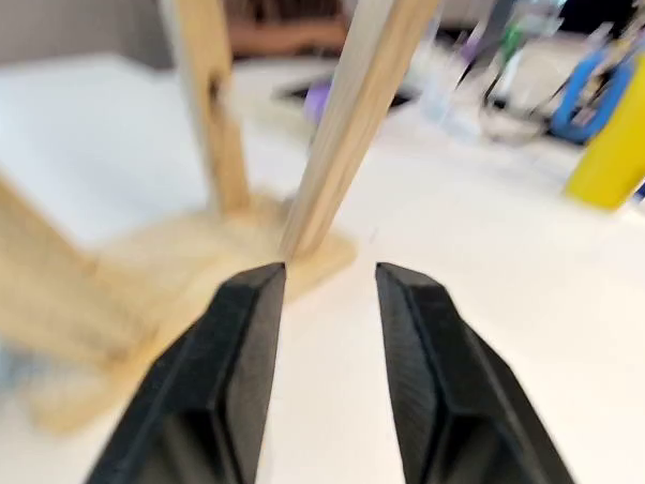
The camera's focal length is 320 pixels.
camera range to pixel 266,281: 8 cm
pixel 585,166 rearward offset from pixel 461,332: 34 cm
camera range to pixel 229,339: 6 cm
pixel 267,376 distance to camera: 8 cm
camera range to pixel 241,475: 6 cm
